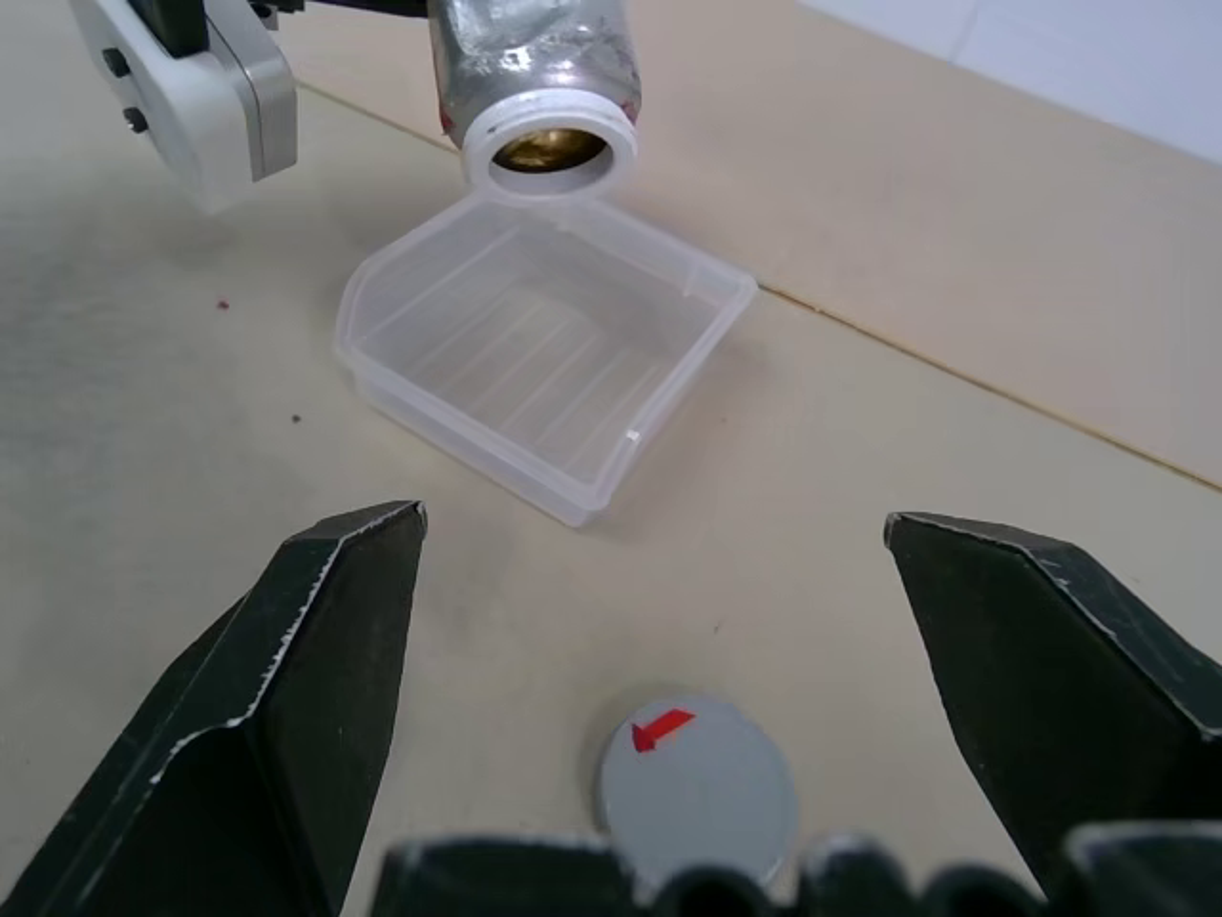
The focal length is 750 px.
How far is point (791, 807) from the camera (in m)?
0.178
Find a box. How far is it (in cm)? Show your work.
Pixel: (543, 352)
Edge pixels: (395, 243), (672, 409)
Size in pixels = √((672 − 395)² + (409 − 243)²) = 323 px
True size ≈ 11.6 cm
Depth = focal length × true size ÷ size in pixels = 750 × 11.6 ÷ 323 = 26.9 cm
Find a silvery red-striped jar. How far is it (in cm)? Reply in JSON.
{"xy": [535, 77], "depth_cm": 18.9}
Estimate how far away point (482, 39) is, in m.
0.188
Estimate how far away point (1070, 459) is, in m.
0.293
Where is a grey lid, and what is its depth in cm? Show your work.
Pixel: (694, 791)
Edge pixels: (596, 794), (792, 787)
Size in pixels = √((792 − 596)² + (794 − 787)²) = 196 px
True size ≈ 4.8 cm
Depth = focal length × true size ÷ size in pixels = 750 × 4.8 ÷ 196 = 18.4 cm
